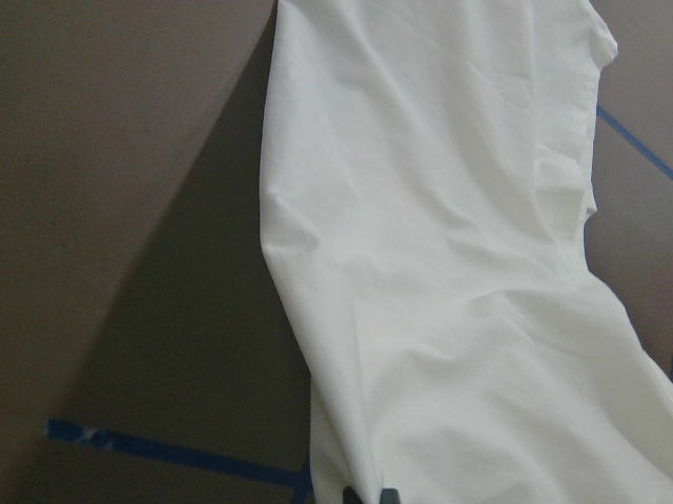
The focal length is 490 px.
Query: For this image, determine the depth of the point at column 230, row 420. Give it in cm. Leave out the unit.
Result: 27.8
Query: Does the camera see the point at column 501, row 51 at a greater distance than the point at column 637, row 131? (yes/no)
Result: no
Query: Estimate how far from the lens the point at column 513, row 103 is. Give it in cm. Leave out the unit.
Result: 38.3
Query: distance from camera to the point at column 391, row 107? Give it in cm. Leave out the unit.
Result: 33.0
